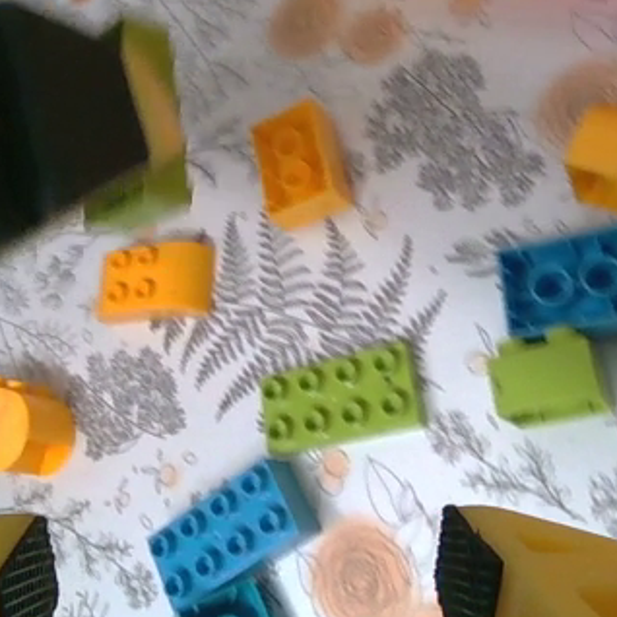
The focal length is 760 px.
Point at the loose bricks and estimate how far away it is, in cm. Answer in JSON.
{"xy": [344, 394], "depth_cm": 29.0}
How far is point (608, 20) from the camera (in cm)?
28.8
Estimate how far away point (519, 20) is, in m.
0.309
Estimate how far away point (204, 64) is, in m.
0.399
